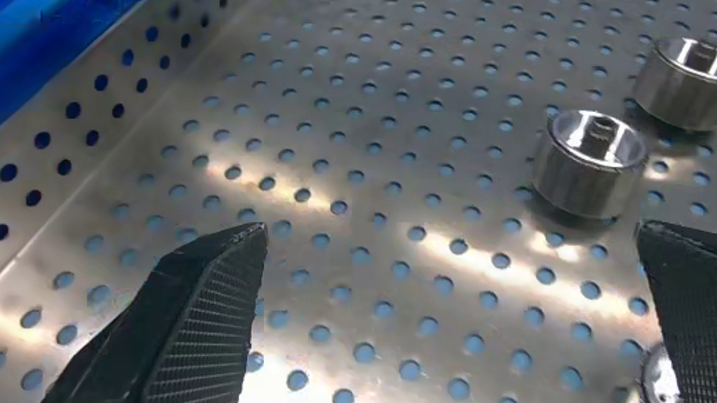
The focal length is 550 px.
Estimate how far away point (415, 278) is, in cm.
19.0
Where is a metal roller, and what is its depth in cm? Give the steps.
Position in the image: (690, 82)
Edge pixels: (667, 123), (712, 44)
Size in pixels = sqrt((712 - 667)**2 + (123 - 44)**2) = 91 px
Physical size ~ 3.6 cm
Distance = focal length * physical size / size in pixels = 550 * 3.6 / 91 = 21.8 cm
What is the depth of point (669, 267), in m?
0.09
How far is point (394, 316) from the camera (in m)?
0.18
